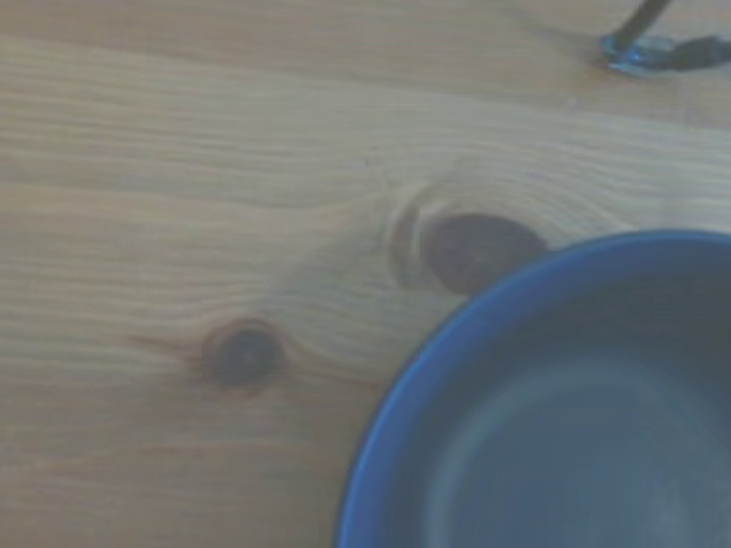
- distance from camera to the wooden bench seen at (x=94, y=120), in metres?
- 0.23 m
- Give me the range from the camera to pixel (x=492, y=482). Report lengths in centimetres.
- 23 cm
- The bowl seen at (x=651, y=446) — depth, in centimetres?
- 23 cm
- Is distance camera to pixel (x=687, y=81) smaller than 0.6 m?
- Yep
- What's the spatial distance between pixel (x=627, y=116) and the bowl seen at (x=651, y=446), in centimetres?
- 8 cm
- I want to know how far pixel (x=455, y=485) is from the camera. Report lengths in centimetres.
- 23 cm
